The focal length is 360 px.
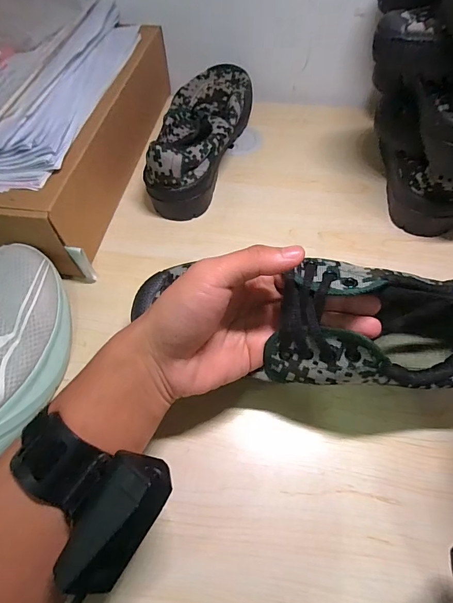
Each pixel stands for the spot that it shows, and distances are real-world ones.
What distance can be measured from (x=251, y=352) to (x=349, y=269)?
0.087 metres

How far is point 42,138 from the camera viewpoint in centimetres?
32.2

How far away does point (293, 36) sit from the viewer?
475 mm

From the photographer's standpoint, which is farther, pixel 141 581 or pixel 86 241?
pixel 86 241

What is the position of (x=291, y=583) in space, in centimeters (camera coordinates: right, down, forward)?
(4.2, 18.1, 23.1)

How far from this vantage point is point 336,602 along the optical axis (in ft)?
0.736

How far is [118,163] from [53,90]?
0.296 ft

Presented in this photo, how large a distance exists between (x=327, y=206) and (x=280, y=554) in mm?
334

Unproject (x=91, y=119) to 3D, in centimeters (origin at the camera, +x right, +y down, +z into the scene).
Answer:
(-13.6, -18.4, 36.6)

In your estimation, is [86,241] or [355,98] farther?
[355,98]

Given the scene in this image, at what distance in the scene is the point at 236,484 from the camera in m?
0.262

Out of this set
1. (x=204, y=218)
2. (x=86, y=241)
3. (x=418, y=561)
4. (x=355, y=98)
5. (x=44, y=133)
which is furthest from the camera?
(x=355, y=98)

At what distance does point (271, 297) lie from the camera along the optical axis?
0.249 meters

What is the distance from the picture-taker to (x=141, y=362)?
0.222m

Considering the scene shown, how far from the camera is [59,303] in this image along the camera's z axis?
311 millimetres

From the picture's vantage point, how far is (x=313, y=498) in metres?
0.256

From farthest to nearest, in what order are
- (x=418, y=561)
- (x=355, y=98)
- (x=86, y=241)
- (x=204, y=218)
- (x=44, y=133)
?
(x=355, y=98) > (x=204, y=218) > (x=86, y=241) > (x=44, y=133) > (x=418, y=561)

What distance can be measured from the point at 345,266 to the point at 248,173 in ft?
0.797

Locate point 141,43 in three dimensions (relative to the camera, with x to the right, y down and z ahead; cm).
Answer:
(-10.6, -32.3, 45.2)

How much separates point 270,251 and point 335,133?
0.358 m

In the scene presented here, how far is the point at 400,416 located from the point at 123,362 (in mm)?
218

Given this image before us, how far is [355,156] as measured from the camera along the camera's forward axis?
0.451 metres

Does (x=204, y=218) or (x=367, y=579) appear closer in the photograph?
(x=367, y=579)
